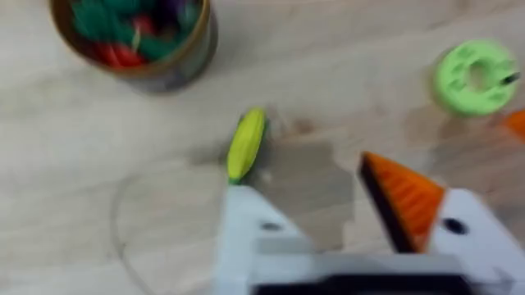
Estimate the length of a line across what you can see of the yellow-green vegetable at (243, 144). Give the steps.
Real span ≈ 3.2 cm
Endpoints: (232, 140), (258, 150)
Span in pixels = √((258 − 232)² + (150 − 140)²) = 28 px
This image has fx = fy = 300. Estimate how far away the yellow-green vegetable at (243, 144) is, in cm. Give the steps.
Distance from the camera = focal length × real span ÷ span in pixels = 300 × 3.2 ÷ 28 = 34.3 cm
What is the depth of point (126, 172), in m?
0.36
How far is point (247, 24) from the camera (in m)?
0.36
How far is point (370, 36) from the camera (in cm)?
36.8
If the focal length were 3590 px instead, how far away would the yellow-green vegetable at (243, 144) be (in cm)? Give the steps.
Distance from the camera = focal length × real span ÷ span in pixels = 3590 × 3.2 ÷ 28 = 410.3 cm
